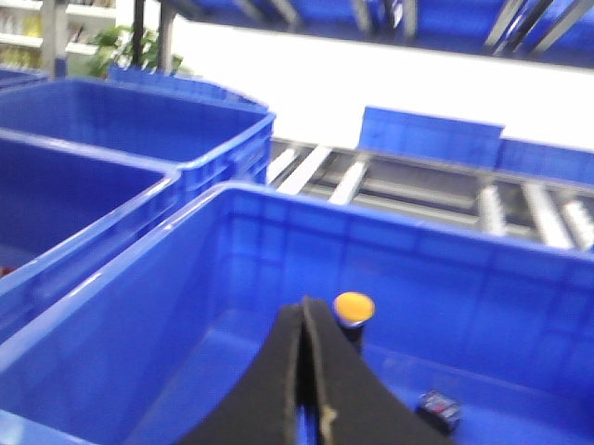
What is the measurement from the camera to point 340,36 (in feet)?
4.62

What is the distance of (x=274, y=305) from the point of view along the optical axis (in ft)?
1.62

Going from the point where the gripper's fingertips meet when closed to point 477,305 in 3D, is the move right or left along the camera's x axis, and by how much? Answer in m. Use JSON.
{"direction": "right", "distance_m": 0.164}

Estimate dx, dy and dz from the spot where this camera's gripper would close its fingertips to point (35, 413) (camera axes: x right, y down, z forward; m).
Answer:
(-0.147, 0.079, 0.136)

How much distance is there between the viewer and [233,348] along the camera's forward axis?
1.518ft

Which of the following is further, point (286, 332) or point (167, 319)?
point (167, 319)

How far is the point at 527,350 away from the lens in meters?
0.43

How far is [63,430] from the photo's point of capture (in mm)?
281

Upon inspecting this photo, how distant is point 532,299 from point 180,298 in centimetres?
31.2

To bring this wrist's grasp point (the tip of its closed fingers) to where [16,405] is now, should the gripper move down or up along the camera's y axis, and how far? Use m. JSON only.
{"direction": "down", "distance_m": 0.068}

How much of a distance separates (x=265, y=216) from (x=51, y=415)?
0.25m

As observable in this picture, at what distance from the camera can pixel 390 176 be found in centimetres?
102.5

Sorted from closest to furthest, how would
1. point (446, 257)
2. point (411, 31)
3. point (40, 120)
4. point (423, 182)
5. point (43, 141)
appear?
point (446, 257) → point (43, 141) → point (40, 120) → point (423, 182) → point (411, 31)

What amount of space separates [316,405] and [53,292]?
0.28 metres

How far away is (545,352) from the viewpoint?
0.42 m

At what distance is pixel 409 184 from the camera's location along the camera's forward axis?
1.02m

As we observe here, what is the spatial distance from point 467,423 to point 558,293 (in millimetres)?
139

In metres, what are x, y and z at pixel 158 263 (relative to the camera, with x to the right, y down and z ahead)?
(-0.110, 0.039, 0.353)

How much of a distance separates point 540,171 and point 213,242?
1.02 metres

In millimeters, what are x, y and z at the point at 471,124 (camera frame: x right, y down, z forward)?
(397, -206, 1067)

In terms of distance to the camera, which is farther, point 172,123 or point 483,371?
point 172,123

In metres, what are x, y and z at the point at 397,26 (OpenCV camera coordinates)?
(0.282, -0.545, 1.335)

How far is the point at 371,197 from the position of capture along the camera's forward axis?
3.367 ft

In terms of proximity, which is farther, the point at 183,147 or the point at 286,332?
the point at 183,147

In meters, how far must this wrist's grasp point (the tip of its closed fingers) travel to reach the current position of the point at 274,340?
0.03

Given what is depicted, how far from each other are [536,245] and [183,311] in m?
0.32

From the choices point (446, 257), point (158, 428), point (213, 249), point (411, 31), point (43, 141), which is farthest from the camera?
point (411, 31)
